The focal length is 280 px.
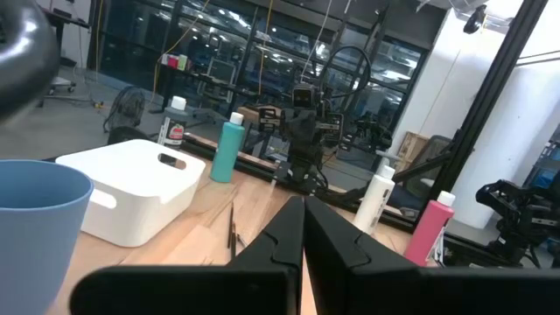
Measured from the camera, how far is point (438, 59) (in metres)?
4.141

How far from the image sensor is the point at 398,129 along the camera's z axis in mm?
4393

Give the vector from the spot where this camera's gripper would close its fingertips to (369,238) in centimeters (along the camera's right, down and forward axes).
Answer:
(1.2, 0.1, -3.7)

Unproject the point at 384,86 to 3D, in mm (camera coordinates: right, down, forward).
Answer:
(1575, -1136, 4332)

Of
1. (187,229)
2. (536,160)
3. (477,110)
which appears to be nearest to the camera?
(187,229)

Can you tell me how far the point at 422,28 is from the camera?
4154 mm

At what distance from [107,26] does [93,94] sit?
1.180m

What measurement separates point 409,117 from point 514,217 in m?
3.957

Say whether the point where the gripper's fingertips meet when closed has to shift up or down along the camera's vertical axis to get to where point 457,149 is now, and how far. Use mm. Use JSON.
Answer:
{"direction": "up", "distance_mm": 47}

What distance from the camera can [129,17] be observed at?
423.1 cm

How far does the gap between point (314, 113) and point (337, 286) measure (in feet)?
1.831

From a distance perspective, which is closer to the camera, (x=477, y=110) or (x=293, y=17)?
(x=477, y=110)

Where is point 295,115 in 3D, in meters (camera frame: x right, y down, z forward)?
(0.029, -0.098, 0.615)

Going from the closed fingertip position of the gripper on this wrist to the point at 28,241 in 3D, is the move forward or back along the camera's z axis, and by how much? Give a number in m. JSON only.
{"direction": "forward", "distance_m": 0.091}

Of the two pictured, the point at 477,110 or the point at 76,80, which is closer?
the point at 477,110

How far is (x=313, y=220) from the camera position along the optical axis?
3.38 inches

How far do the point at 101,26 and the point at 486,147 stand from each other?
5.782 m

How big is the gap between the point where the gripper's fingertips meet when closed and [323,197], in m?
0.676

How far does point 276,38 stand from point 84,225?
4.313m

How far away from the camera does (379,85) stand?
434.2 centimetres

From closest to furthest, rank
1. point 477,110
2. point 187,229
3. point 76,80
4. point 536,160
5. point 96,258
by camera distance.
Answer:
point 96,258, point 187,229, point 477,110, point 536,160, point 76,80

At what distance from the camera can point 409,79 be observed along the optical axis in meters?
4.277

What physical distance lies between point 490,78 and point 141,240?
2.612 feet

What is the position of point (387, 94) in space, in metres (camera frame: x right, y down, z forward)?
(1.620, -1.018, 4.345)

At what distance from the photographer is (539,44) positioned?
129.02 inches

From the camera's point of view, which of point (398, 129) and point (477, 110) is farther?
point (398, 129)

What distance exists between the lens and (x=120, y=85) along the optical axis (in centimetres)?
446.8
